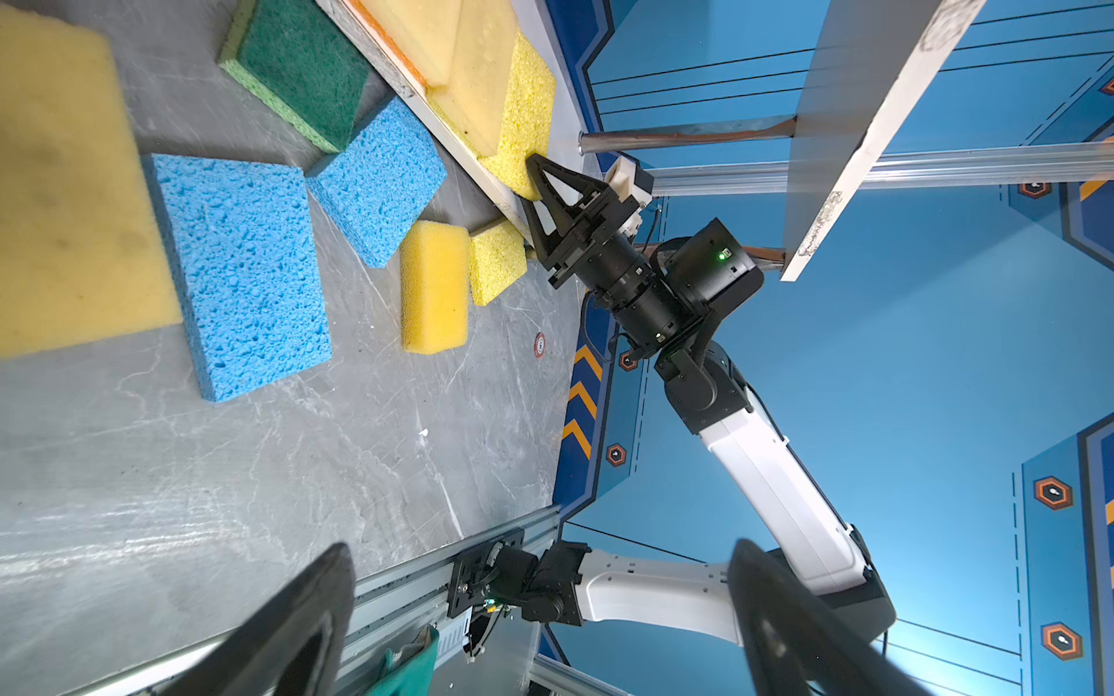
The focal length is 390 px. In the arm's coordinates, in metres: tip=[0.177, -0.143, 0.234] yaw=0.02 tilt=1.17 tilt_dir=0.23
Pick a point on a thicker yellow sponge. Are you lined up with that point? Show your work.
Thicker yellow sponge: pixel (496, 252)
Going straight down, the gripper lands at: (81, 405)
Gap right in the image ≈ 0.352 m
Gap up in the image ≈ 0.046 m
Image right, in the arm's axes = (cos(yaw), sin(yaw)) = (cos(0.02), sin(0.02)) = (1.000, 0.020)
Image up, in the arm's axes = (-sin(yaw), cos(yaw)) = (-0.020, 1.000)
Move = gap right × image right + gap up × image up = 0.352 × (1.000, 0.020) + 0.046 × (-0.020, 1.000) = (0.351, 0.053) m
Goal = tip + move = (0.177, -0.143) + (0.351, 0.053) = (0.528, -0.090) m
Distance to move = √(0.351² + 0.053²) = 0.355 m
Lined up (within 0.02 m)? 0.355 ≥ 0.02, so no
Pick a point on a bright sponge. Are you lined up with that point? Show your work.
Bright sponge: pixel (230, 209)
Going straight down, the gripper lands at: (81, 405)
Gap right in the image ≈ 0.070 m
Gap up in the image ≈ 0.083 m
Image right, in the arm's axes = (cos(yaw), sin(yaw)) = (cos(0.02), sin(0.02)) = (1.000, 0.020)
Image up, in the arm's axes = (-sin(yaw), cos(yaw)) = (-0.020, 1.000)
Move = gap right × image right + gap up × image up = 0.070 × (1.000, 0.020) + 0.083 × (-0.020, 1.000) = (0.068, 0.084) m
Goal = tip + move = (0.177, -0.143) + (0.068, 0.084) = (0.245, -0.059) m
Distance to move = √(0.068² + 0.084²) = 0.108 m
Lined up (within 0.02 m)? 0.108 ≥ 0.02, so no
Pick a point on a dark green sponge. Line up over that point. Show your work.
Dark green sponge: pixel (288, 54)
Going straight down, the gripper lands at: (81, 405)
Gap right in the image ≈ 0.112 m
Gap up in the image ≈ 0.165 m
Image right, in the arm's axes = (cos(yaw), sin(yaw)) = (cos(0.02), sin(0.02)) = (1.000, 0.020)
Image up, in the arm's axes = (-sin(yaw), cos(yaw)) = (-0.020, 1.000)
Move = gap right × image right + gap up × image up = 0.112 × (1.000, 0.020) + 0.165 × (-0.020, 1.000) = (0.109, 0.167) m
Goal = tip + move = (0.177, -0.143) + (0.109, 0.167) = (0.286, 0.024) m
Distance to move = √(0.109² + 0.167²) = 0.199 m
Lined up to begin with (within 0.02 m)? 0.199 ≥ 0.02, so no
